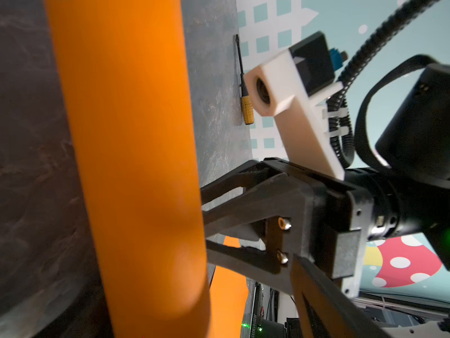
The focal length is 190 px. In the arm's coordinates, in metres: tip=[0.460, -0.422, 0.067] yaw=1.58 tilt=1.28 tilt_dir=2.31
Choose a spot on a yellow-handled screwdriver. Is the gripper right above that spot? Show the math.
Yellow-handled screwdriver: at (247, 113)
Spot straight below the gripper: (135, 261)
Offset right in the image ~ 0.268 m
Offset up in the image ~ 0.211 m
Image right, in the arm's axes = (cos(yaw), sin(yaw)) = (cos(1.58), sin(1.58)) = (-0.009, 1.000)
Image up, in the arm's axes = (-sin(yaw), cos(yaw)) = (-1.000, -0.009)
Move = offset right * image right + offset up * image up = 0.268 * (-0.009, 1.000) + 0.211 * (-1.000, -0.009) = (-0.213, 0.266) m
New position = tip + move = (0.460, -0.422) + (-0.213, 0.266) = (0.247, -0.156) m
Length of the move = sqrt((-0.213)**2 + 0.266**2) = 0.341 m
Lined up (within 0.02 m)? 0.341 >= 0.02, so no
